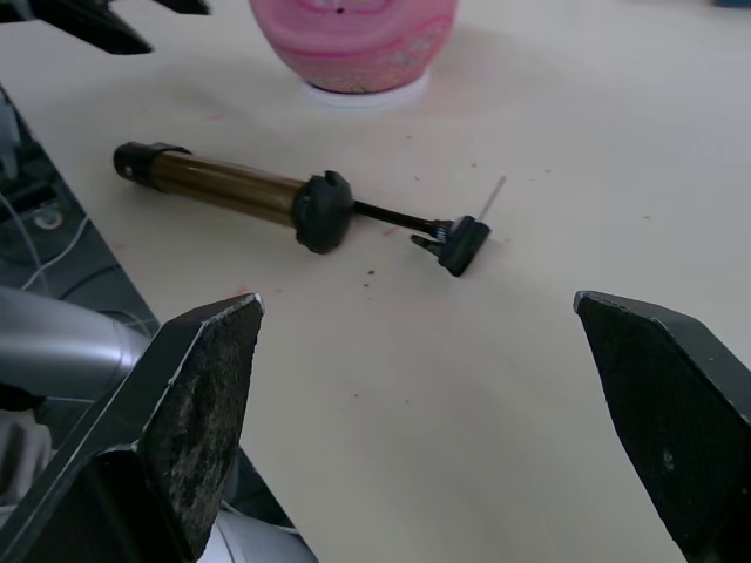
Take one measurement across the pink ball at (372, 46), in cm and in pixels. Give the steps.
Actual span ≈ 13.2 cm
Opposite edges: (272, 46), (441, 46)
Span in the image = 441 − 272 = 169 px
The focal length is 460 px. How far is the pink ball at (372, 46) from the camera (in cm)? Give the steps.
Depth = focal length × actual span / span in the image = 460 × 13.2 / 169 = 35.9 cm
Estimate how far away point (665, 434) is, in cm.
7.2
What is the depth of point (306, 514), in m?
0.160
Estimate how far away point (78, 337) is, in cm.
39.6
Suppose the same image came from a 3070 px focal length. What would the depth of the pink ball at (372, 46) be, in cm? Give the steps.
Depth = focal length × actual span / span in the image = 3070 × 13.2 / 169 = 239.8 cm
